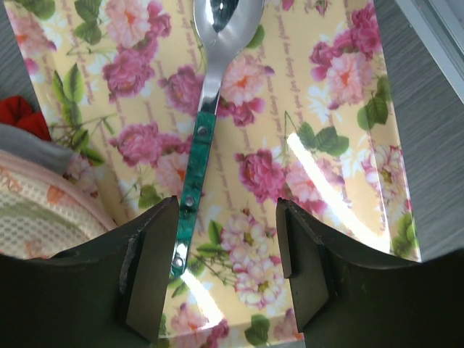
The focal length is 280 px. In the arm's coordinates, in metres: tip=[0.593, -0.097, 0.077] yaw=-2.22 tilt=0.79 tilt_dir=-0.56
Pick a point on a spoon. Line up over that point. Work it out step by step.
Spoon: at (226, 23)
Where the gripper would land: (234, 194)
Error right in the picture ≈ -0.004 m
Error up in the picture ≈ 0.104 m
Picture right, in the arm's axes = (cos(yaw), sin(yaw)) = (cos(-2.22), sin(-2.22)) = (-0.605, -0.797)
Picture up, in the arm's axes = (-sin(yaw), cos(yaw)) = (0.797, -0.605)
Move = error right × picture right + error up × picture up = -0.004 × (-0.605, -0.797) + 0.104 × (0.797, -0.605) = (0.085, -0.060) m
New position = tip + move = (0.593, -0.097) + (0.085, -0.060) = (0.678, -0.157) m
Distance to move = √(0.085² + (-0.060)²) = 0.104 m
Lined up before the move (within 0.02 m)? 0.104 ≥ 0.02, so no
